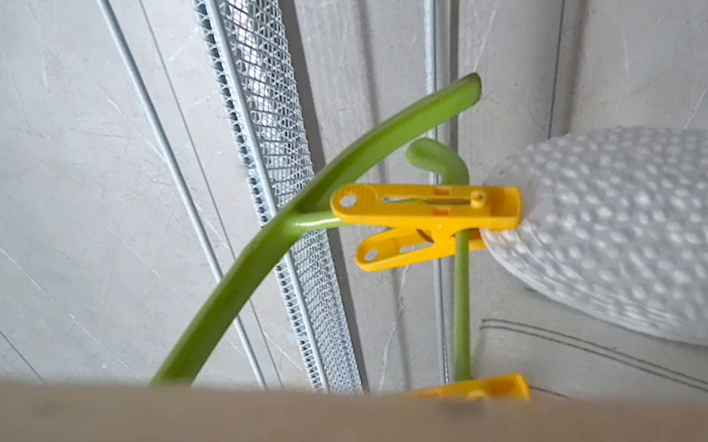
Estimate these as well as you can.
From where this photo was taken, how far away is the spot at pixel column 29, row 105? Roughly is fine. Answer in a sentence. From the lens, the spot at pixel column 29, row 105 is about 445 millimeters away.
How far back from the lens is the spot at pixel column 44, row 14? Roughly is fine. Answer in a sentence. Seen from the camera, the spot at pixel column 44, row 14 lies at a depth of 405 millimeters.
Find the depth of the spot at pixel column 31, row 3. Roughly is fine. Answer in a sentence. Relative to the camera, the spot at pixel column 31, row 3 sits at a depth of 403 millimeters.
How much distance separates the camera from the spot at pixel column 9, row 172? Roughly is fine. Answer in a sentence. The spot at pixel column 9, row 172 lies at roughly 483 millimeters from the camera.
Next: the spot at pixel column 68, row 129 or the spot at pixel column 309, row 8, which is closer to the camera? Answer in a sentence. Between the spot at pixel column 68, row 129 and the spot at pixel column 309, row 8, the one closer to the camera is the spot at pixel column 309, row 8.
